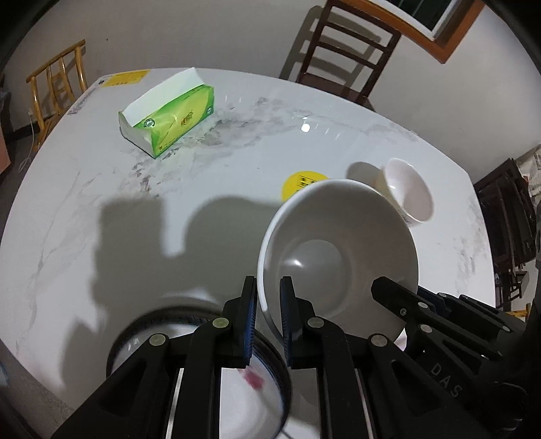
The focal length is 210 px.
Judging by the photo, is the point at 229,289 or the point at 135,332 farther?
the point at 229,289

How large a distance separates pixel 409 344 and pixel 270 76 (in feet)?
3.715

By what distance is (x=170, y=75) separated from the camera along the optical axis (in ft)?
1.128

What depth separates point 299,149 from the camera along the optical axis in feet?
1.041

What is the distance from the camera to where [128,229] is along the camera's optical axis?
0.715 feet

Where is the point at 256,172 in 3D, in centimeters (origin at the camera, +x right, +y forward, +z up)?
(-1.8, 28.4, 8.1)

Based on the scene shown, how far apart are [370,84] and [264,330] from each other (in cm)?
103.8

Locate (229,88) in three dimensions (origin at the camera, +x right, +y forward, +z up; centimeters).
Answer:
(-8.2, 35.0, 29.1)

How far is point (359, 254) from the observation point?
16.1 cm

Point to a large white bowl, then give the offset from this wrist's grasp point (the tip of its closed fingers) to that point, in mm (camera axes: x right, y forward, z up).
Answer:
(338, 250), offset (58, 36, 18)

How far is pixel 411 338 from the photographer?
3.01 inches

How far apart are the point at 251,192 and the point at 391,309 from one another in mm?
213

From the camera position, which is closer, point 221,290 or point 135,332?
point 135,332

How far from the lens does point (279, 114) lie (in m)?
0.342

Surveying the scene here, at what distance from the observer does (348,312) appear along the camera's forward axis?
15.4 cm

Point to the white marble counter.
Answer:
[85, 203]

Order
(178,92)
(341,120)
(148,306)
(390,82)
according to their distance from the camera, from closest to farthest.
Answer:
(148,306)
(178,92)
(341,120)
(390,82)

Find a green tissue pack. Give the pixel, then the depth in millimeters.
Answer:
[167, 123], 232 millimeters

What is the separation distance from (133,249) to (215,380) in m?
0.218

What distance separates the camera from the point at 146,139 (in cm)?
22.9
